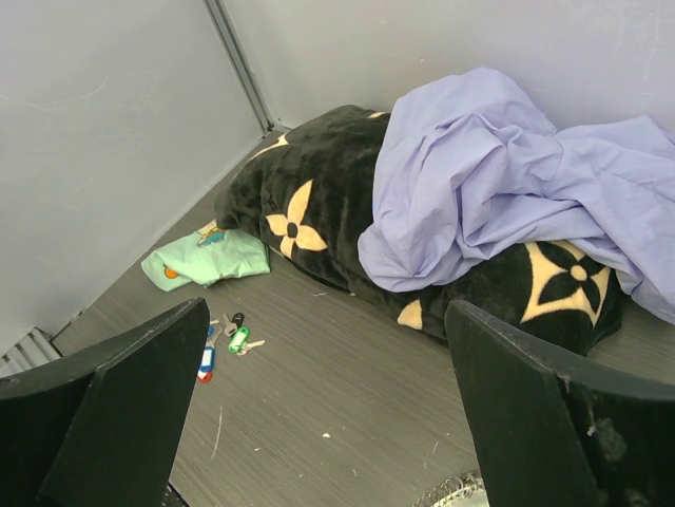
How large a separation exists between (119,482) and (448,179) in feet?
1.218

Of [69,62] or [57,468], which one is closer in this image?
[57,468]

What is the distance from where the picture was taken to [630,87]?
0.523 metres

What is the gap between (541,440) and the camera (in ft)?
0.273

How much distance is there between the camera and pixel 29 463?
0.064 meters

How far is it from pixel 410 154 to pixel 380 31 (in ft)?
1.138

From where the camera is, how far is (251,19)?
2.848 ft

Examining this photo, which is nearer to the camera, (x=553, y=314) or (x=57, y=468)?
(x=57, y=468)

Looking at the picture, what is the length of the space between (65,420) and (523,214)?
460mm

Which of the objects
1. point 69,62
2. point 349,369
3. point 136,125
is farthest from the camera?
point 136,125

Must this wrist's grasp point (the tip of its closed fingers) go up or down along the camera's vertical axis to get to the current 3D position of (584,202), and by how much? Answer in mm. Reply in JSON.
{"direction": "up", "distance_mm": 77}

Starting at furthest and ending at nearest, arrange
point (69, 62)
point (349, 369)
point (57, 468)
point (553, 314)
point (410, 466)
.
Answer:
point (69, 62) > point (349, 369) > point (410, 466) > point (553, 314) > point (57, 468)

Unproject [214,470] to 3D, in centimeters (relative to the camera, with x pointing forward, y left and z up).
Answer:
(61.0, 17.4, -31.5)

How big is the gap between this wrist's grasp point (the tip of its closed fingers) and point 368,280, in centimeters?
44.0

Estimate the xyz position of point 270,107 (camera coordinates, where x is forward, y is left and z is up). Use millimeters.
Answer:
(1077, 160, 393)

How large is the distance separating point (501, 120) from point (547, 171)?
86mm

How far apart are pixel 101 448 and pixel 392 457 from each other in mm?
550

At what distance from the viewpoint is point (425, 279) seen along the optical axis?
1.547 feet

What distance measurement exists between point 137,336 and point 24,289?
2.995 ft

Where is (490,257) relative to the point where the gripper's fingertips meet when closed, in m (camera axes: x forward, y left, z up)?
(0.296, -0.174, 0.019)

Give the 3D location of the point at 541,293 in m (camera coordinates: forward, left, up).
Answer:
(0.437, -0.223, -0.037)

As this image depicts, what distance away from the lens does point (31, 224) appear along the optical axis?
783 millimetres

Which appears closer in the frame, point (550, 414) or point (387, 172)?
point (550, 414)

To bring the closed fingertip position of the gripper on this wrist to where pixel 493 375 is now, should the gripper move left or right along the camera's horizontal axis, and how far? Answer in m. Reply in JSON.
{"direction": "right", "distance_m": 0.044}

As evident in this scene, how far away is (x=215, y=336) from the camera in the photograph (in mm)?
748

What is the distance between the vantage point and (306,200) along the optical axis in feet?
2.068

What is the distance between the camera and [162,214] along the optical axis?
987mm
